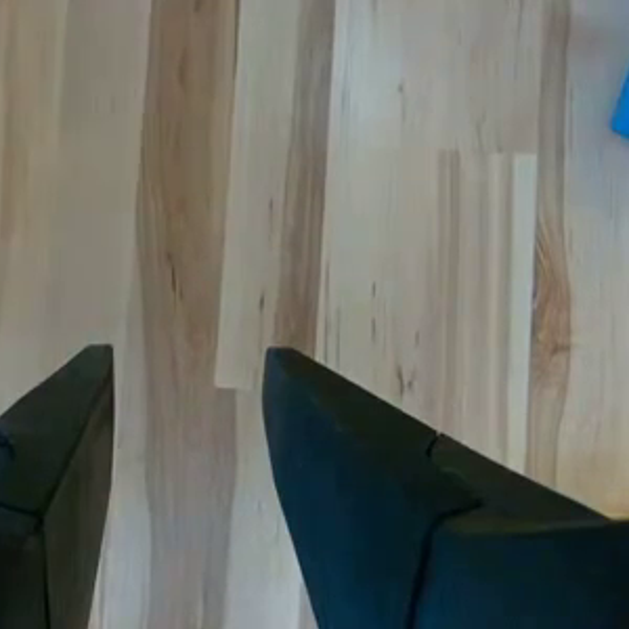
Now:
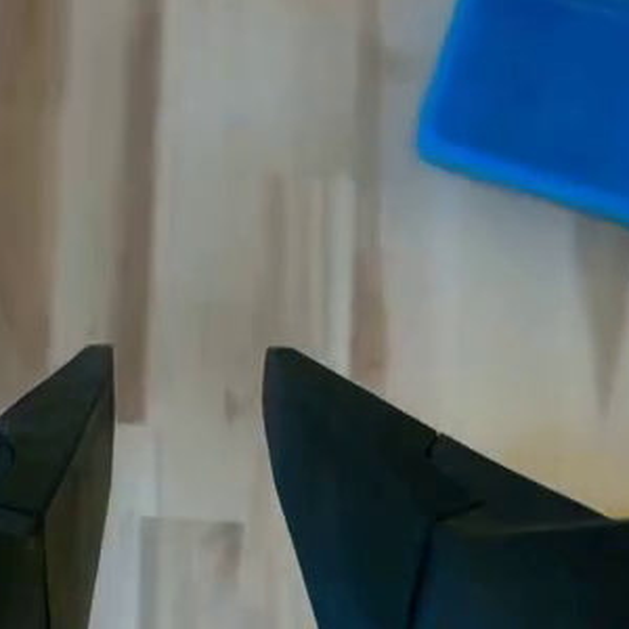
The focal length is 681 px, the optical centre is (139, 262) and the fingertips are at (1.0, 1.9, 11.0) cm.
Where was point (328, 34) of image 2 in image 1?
[511, 6]
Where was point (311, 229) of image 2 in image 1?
[490, 206]
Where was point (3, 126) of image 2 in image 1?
[174, 108]
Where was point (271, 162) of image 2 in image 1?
[447, 137]
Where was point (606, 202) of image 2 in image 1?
out of view
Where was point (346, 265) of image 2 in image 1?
[528, 242]
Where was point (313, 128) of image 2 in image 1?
[493, 103]
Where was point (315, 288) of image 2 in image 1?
[493, 266]
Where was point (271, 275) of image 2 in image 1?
[446, 252]
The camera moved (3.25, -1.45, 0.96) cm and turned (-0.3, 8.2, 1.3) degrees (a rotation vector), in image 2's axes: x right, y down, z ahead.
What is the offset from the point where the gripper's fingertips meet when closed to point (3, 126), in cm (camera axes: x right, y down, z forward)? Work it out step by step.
Match in image 1: (174, 108)
Lens distortion: small
Corrected for the turn = (174, 108) rotated by (0.3, -8.2, -1.3) degrees = (73, 104)
Disparity in x = 73 - 3 = 70 px
Pixels from centre = 73 - 139 = -66 px
Depth = (focal length * move right - pixels from centre * move ahead) / disparity = (681 * 3.25 - (-66) * 0.96) / 70 = (2213.25 - (-63.36)) / 70 = 2276.61 / 70 = 32.5 cm
Right of the camera = (x - centre x) * depth / focal length = (3 - 139) * 32.5 / 681 = -6.5 cm
Down from the camera = (y - centre y) * depth / focal length = (126 - 262) * 32.5 / 681 = -6.5 cm
Offset = (right, down, depth) - fingertips = (-6.5, -6.5, 32.5) - (1.0, 1.9, 11.0) = (-7.5, -8.4, 21.5) cm
If I closed now, would that point be between the fingertips? no
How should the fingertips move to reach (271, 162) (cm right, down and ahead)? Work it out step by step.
Match in image 1: (447, 137)
Lens distortion: small
Corrected for the turn = (447, 137) rotated by (0.3, -8.2, -1.3) degrees = (334, 134)
Disparity in x = 334 - 271 = 63 px
Pixels from centre = 334 - 139 = 195 px
Depth = (focal length * move right - pixels from centre * move ahead) / disparity = (681 * 3.25 - 195 * 0.96) / 63 = (2213.25 - 187.2) / 63 = 2026.05 / 63 = 32.2 cm
Right of the camera = (x - centre x) * depth / focal length = (271 - 139) * 32.2 / 681 = 6.2 cm
Down from the camera = (y - centre y) * depth / focal length = (162 - 262) * 32.2 / 681 = -4.7 cm
Offset = (right, down, depth) - fingertips = (6.2, -4.7, 32.2) - (1.0, 1.9, 11.0) = (5.2, -6.6, 21.2) cm
If I closed now, would that point be between the fingertips? no
